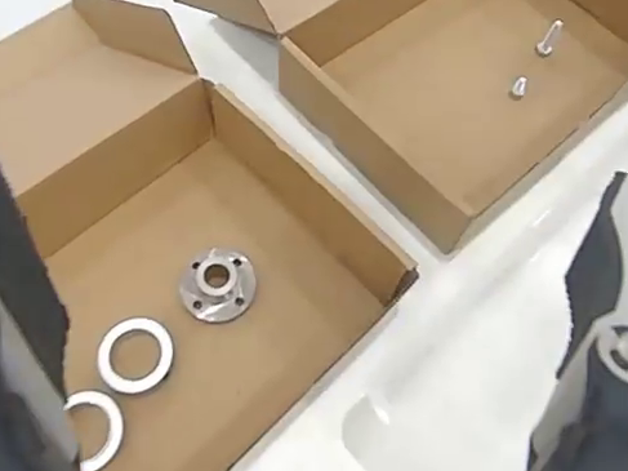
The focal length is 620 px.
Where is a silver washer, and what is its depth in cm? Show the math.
Pixel: (217, 285)
Endpoints: (178, 285), (255, 285)
Apparent span = 255 − 178 = 77 px
Actual span ≈ 5.6 cm
Depth = focal length × actual span ÷ apparent span = 620 × 5.6 ÷ 77 = 45.1 cm
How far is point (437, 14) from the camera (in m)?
0.62
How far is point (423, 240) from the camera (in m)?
0.49
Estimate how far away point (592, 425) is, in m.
0.07
